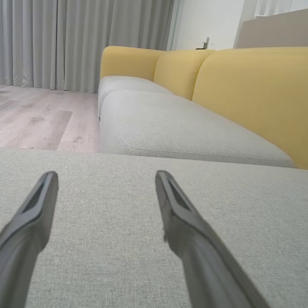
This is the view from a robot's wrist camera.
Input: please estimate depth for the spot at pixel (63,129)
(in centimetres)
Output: 177.1 cm
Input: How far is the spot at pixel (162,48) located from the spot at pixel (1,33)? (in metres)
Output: 2.275 m
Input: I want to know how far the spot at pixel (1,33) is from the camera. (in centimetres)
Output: 305.2 cm
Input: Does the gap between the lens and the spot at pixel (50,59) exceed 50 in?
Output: yes
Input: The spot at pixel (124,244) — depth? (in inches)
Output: 9.9 in
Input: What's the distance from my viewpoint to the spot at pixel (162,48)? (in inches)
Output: 143.8 in
